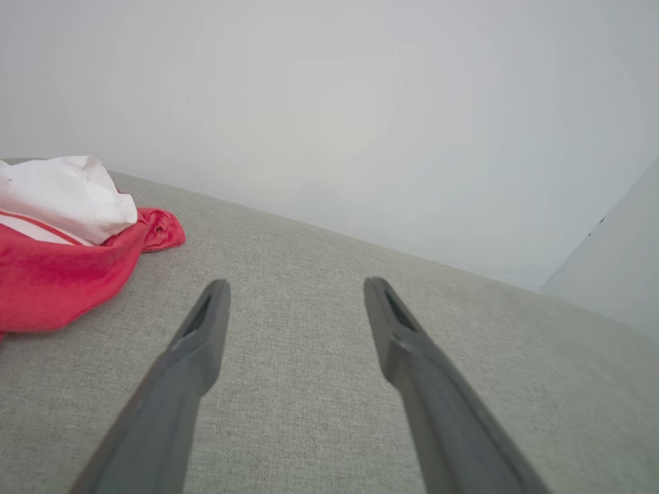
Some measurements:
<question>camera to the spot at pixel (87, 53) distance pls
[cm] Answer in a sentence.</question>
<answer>From where the picture was taken, the spot at pixel (87, 53) is about 40 cm away.</answer>
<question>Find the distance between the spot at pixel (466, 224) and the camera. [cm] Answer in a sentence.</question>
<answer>Looking through the camera, the spot at pixel (466, 224) is about 67 cm away.</answer>
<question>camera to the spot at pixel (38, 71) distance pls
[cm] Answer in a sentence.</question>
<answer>In this image, the depth of the spot at pixel (38, 71) is roughly 40 cm.</answer>
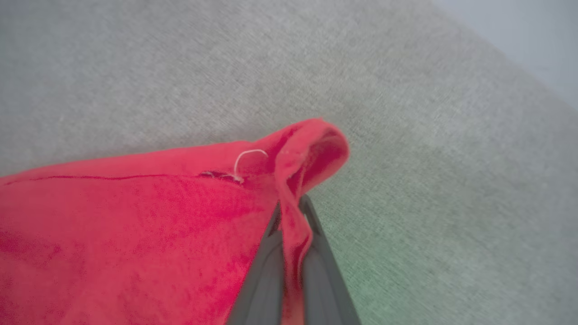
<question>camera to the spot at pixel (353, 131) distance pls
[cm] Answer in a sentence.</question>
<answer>From where the picture was taken, the spot at pixel (353, 131) is about 14 cm away.</answer>
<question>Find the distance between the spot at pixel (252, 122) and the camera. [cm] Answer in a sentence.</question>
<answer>Looking through the camera, the spot at pixel (252, 122) is about 14 cm away.</answer>
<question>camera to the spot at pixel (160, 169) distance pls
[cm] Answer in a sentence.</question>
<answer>In this image, the depth of the spot at pixel (160, 169) is roughly 12 cm.</answer>
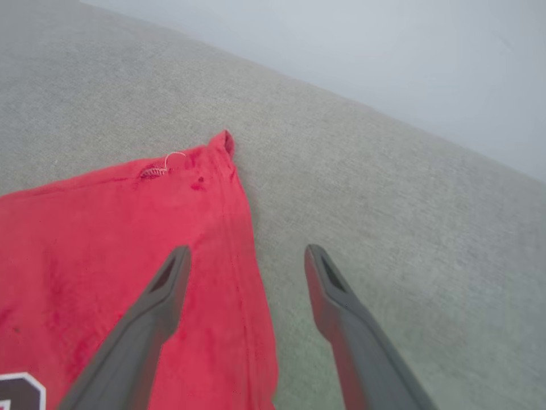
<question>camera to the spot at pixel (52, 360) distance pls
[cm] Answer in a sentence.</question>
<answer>From where the picture was taken, the spot at pixel (52, 360) is about 15 cm away.</answer>
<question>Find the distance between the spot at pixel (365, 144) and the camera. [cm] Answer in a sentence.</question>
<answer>Looking through the camera, the spot at pixel (365, 144) is about 26 cm away.</answer>
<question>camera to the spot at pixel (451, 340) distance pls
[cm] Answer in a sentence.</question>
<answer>In this image, the depth of the spot at pixel (451, 340) is roughly 19 cm.</answer>
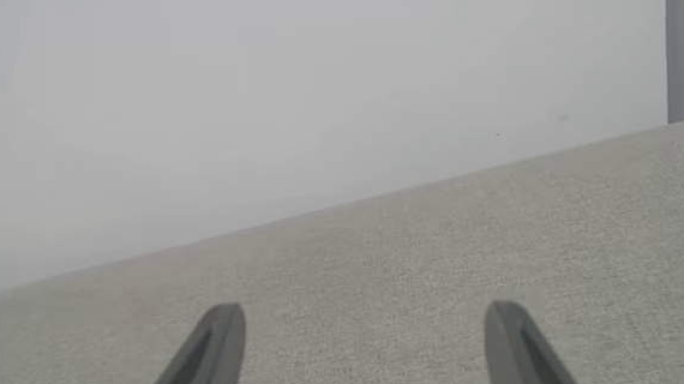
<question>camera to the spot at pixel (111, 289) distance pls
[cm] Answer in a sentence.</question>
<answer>From where the picture was taken, the spot at pixel (111, 289) is about 44 cm away.</answer>
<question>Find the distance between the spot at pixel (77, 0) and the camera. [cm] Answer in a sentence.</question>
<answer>Looking through the camera, the spot at pixel (77, 0) is about 54 cm away.</answer>
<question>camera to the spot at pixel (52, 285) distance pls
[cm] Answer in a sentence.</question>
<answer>In this image, the depth of the spot at pixel (52, 285) is roughly 48 cm.</answer>
